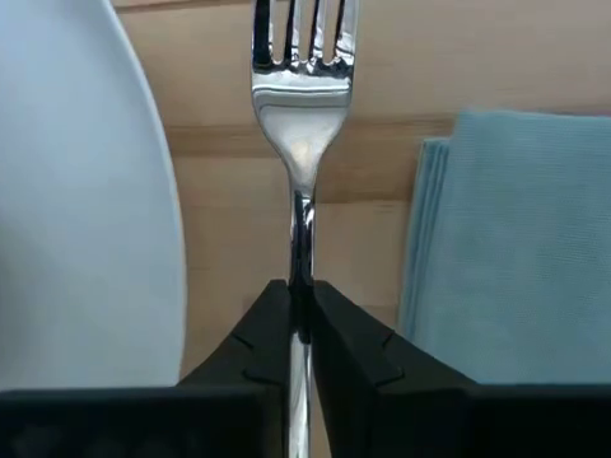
Compute the depth of the surface at column 591, row 238 in camera coordinates. Give it in mm.
Answer: ~107 mm
Give me the depth of the surface at column 27, row 223. Give it in mm.
Answer: ~135 mm
What's the range from the camera to the round white plate at column 15, row 255? Give it in mm.
Answer: ~137 mm
Find the distance between the round white plate at column 15, row 255 and the surface at column 77, row 60. Give it in mm.
Answer: ~71 mm
